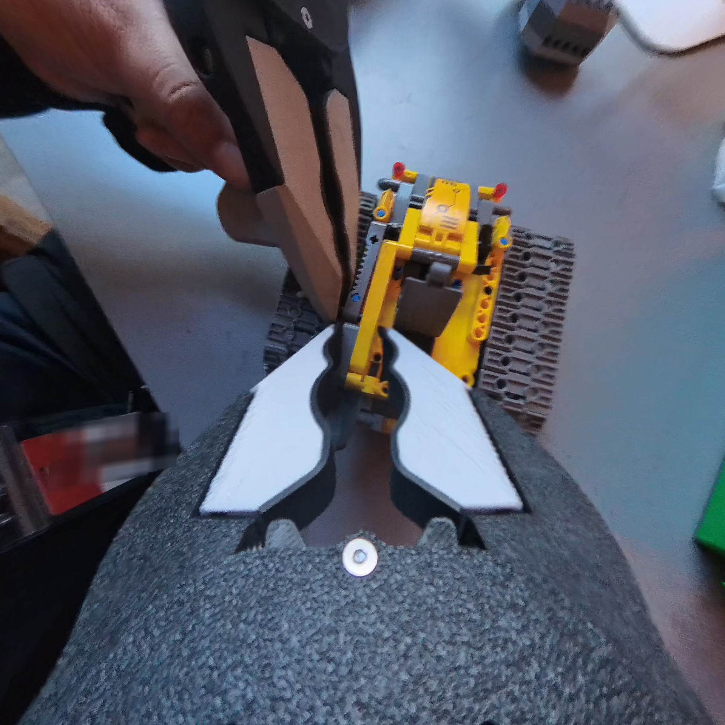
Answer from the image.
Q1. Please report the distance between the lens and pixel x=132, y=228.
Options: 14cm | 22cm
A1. 22cm

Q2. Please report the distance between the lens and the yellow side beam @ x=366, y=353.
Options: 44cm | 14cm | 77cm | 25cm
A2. 14cm

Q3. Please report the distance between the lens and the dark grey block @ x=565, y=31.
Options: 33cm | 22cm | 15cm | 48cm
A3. 22cm

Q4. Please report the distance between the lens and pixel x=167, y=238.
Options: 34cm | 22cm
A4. 22cm

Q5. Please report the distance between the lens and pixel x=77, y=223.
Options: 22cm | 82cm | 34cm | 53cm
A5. 22cm

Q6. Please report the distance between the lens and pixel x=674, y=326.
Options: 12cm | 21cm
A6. 21cm

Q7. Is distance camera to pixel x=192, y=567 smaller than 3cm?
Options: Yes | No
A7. No

